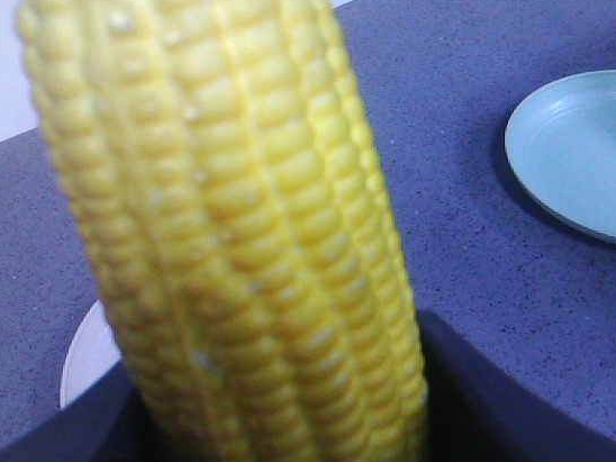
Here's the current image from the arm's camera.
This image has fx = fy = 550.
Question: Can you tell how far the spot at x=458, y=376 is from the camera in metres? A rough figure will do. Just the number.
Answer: 0.09

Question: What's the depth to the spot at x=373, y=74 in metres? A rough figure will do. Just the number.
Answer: 0.59

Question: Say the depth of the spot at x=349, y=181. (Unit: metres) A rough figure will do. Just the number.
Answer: 0.08

